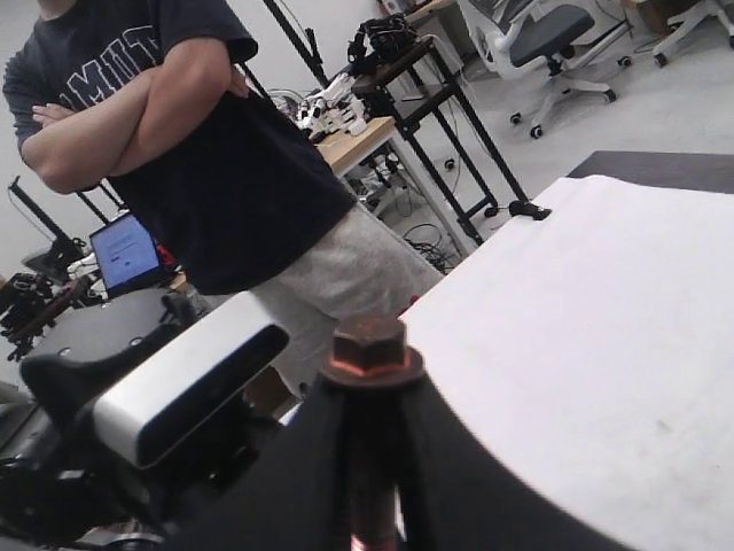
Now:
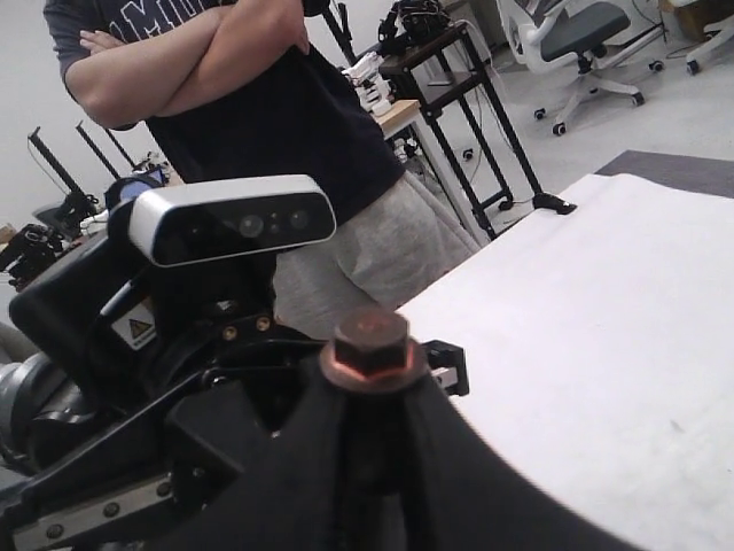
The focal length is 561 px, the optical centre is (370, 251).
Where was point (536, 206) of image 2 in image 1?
[513, 213]
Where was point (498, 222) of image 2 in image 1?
[485, 229]
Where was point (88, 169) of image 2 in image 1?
[73, 212]
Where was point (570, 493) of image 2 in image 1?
[565, 502]
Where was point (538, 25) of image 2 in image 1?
[505, 32]
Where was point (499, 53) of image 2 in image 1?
[471, 62]
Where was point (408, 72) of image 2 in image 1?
[381, 90]
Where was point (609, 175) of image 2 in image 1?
[580, 177]
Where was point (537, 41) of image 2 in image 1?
[505, 48]
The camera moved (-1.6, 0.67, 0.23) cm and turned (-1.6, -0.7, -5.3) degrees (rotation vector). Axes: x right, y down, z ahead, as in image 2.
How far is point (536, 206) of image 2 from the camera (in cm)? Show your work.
Match in image 1: (513, 213)
Lens distortion: small
Without the rotation = (513, 213) rotated by (1.6, 0.7, 5.3) degrees = (524, 211)
Disparity in x = 524 - 536 = -12 px
Pixels from centre = 524 - 370 = 154 px
Depth = (focal length * move right - pixels from centre * move ahead) / disparity = (561 * (-1.6) - 154 * 0.23) / (-12) = (-897.6 - 35.42) / (-12) = -933.02 / (-12) = 77.8 cm
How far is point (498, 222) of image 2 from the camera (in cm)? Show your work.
Match in image 1: (485, 229)
Lens distortion: small
Without the rotation = (485, 229) rotated by (1.6, 0.7, 5.3) degrees = (495, 224)
Disparity in x = 495 - 498 = -3 px, too small to triangulate
Depth ≈ 244.8 cm
